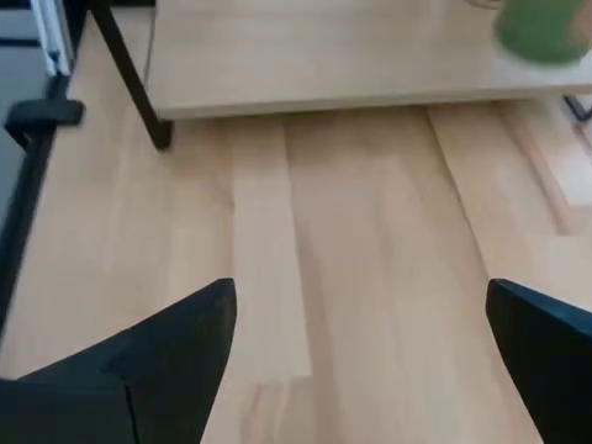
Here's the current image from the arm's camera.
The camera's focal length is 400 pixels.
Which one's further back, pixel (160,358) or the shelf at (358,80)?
the shelf at (358,80)
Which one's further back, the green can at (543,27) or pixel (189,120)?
pixel (189,120)
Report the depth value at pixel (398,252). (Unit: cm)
29.8 cm
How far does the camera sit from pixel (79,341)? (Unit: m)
0.269 m
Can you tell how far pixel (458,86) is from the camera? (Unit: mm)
330 mm
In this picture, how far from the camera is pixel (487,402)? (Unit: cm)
24.2 cm
